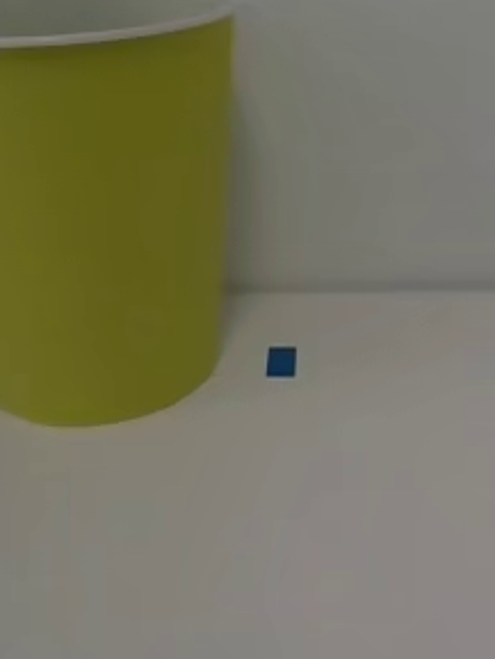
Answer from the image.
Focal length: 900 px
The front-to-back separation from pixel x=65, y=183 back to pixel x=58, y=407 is 3.2 in.
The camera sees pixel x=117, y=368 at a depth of 20.3 in.
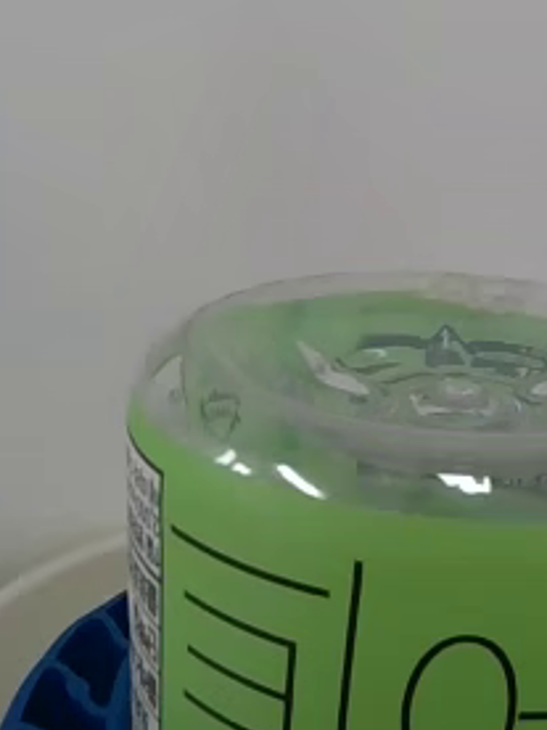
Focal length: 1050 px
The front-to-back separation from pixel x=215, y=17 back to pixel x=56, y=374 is 3.0 in.
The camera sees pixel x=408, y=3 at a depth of 11.5 in.
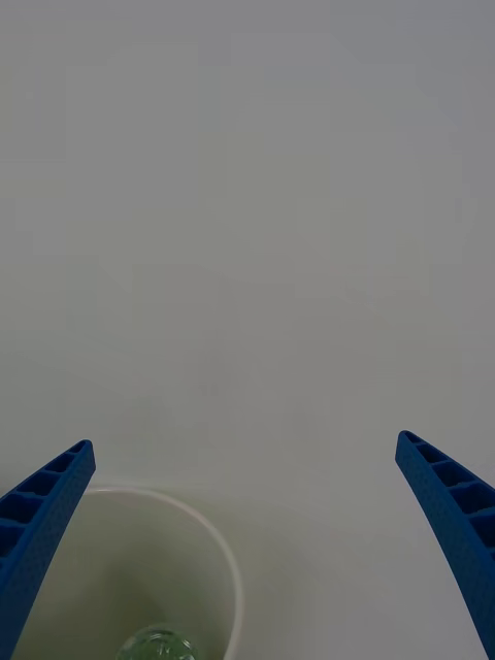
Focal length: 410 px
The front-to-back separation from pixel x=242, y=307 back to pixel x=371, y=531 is 2.4 in.
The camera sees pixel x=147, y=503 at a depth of 13.8 in.
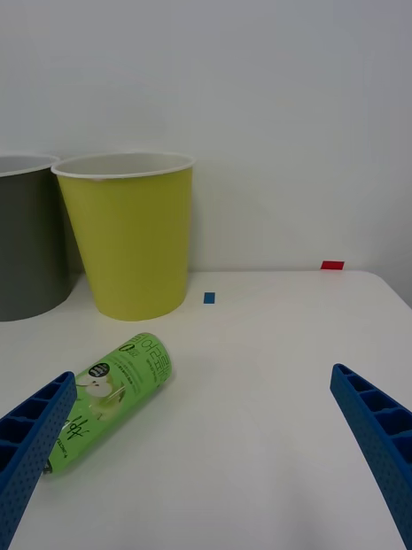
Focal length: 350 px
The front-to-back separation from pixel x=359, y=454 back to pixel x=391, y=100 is 8.5 in.
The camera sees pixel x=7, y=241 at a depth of 18.9 in.
